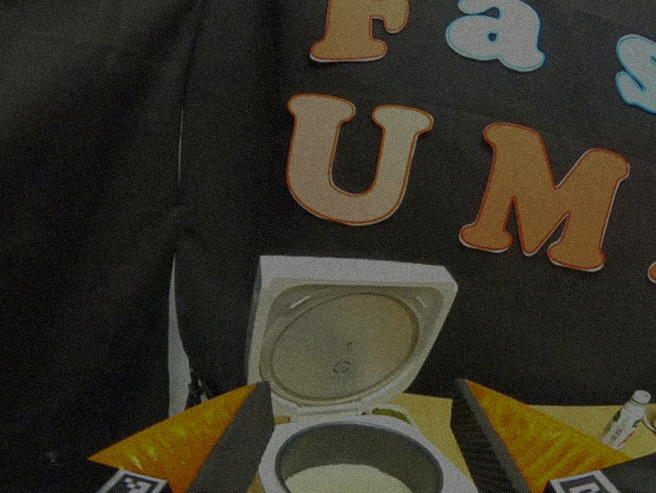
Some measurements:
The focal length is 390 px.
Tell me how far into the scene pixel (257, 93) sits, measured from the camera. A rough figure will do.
about 31 inches
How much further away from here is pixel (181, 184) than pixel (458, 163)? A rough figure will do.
about 5 inches
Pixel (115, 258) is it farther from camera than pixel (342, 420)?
yes
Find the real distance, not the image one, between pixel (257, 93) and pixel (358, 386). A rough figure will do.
about 27 inches
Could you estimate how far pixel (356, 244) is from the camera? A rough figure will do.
about 32 inches
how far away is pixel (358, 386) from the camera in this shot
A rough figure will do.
about 17 inches
